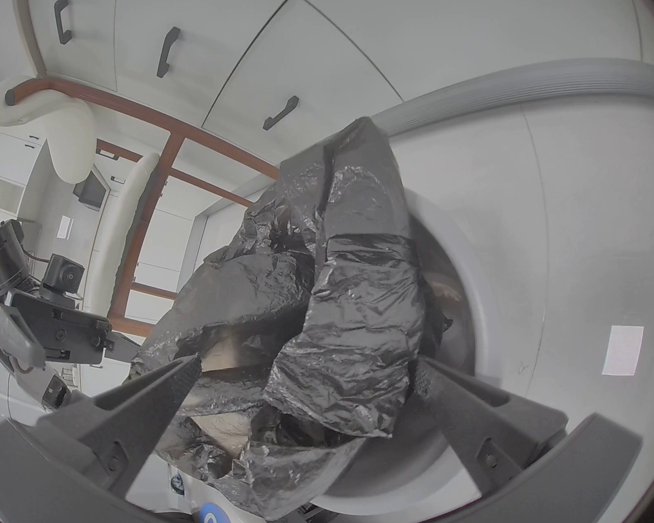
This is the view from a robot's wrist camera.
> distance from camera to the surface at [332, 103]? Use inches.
11.8 in or so.
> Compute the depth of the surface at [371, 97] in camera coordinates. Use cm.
Somewhere near 27.4 cm.
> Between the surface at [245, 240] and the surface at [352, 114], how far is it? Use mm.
Best guess: 293 mm.
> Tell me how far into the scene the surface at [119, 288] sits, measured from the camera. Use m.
Close to 0.264 m.
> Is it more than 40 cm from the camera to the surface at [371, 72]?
No.
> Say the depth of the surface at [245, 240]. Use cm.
Close to 18.7 cm.
